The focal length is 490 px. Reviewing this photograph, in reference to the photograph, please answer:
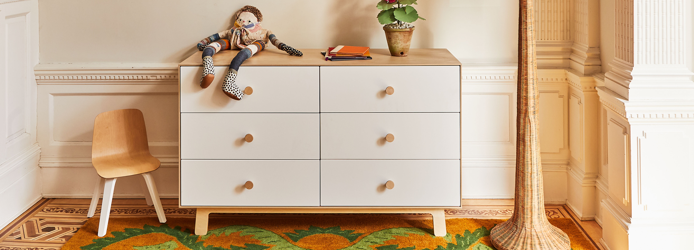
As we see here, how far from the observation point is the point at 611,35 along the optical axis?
2199mm

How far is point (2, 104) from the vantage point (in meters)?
2.38

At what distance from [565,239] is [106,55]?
2.41 m

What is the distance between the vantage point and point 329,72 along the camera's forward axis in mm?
2061

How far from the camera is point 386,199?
2.15 meters

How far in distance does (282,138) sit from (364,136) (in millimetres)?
350

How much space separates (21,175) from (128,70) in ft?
2.49

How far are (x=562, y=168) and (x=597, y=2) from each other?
2.86 feet

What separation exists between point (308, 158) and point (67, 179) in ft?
4.90

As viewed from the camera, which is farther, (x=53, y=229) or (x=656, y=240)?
(x=53, y=229)

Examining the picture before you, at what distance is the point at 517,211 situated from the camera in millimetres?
2109

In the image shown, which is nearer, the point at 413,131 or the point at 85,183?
the point at 413,131

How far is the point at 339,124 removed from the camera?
2.10 m

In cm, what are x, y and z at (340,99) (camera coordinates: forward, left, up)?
(208, 3, 11)

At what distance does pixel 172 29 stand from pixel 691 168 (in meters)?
2.41

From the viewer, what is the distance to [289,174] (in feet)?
7.06

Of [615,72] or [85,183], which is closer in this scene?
[615,72]

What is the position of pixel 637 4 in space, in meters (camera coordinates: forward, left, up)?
(1.88, -1.10, 0.46)

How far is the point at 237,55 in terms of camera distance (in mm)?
2053

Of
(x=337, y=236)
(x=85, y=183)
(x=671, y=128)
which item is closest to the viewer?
(x=671, y=128)

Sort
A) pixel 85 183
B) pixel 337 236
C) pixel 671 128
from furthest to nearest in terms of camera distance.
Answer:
pixel 85 183 → pixel 337 236 → pixel 671 128

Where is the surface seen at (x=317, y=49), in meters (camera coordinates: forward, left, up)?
(2.56, 0.15, 0.39)

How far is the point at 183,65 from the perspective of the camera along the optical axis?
206 centimetres
